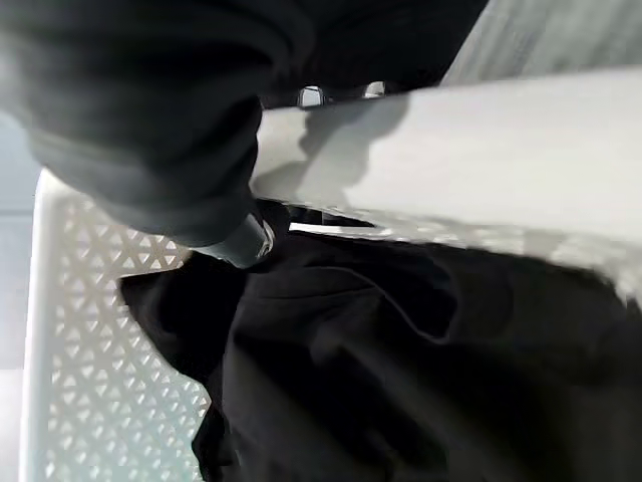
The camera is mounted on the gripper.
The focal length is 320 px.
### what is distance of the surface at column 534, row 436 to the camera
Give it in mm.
About 101 millimeters

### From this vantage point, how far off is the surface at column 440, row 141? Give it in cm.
About 7.0 centimeters

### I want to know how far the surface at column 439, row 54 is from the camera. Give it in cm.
About 10.8 centimeters

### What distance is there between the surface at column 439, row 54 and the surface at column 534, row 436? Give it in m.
About 0.129 meters

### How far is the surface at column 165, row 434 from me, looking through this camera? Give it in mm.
About 231 millimeters

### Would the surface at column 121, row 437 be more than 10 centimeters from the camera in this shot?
Yes

